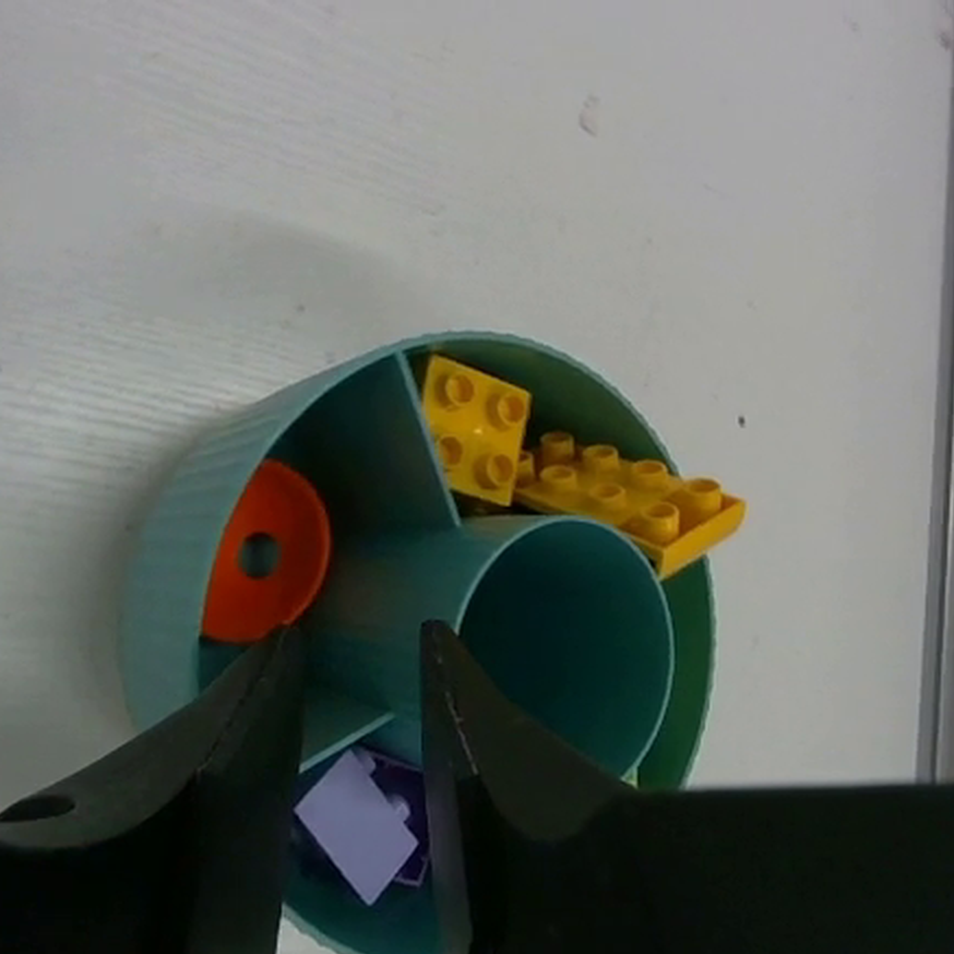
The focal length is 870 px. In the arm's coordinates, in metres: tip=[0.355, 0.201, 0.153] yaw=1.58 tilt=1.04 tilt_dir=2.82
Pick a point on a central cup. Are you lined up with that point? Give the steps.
Central cup: pixel (564, 634)
Spot straight below the gripper: (208, 627)
Offset right in the picture ≈ 0.078 m
Offset up in the picture ≈ -0.003 m
Picture right, in the arm's axes = (cos(yaw), sin(yaw)) = (cos(1.58), sin(1.58)) = (-0.009, 1.000)
Picture up, in the arm's axes = (-sin(yaw), cos(yaw)) = (-1.000, -0.009)
Move = offset right · picture right + offset up · picture up = 0.078 · (-0.009, 1.000) + (-0.003) · (-1.000, -0.009) = (0.002, 0.078) m
Goal = tip + move = (0.355, 0.201) + (0.002, 0.078) = (0.357, 0.279) m
Length of the move = √(0.002² + 0.078²) = 0.078 m
Lined up (within 0.02 m)? 0.078 ≥ 0.02, so no
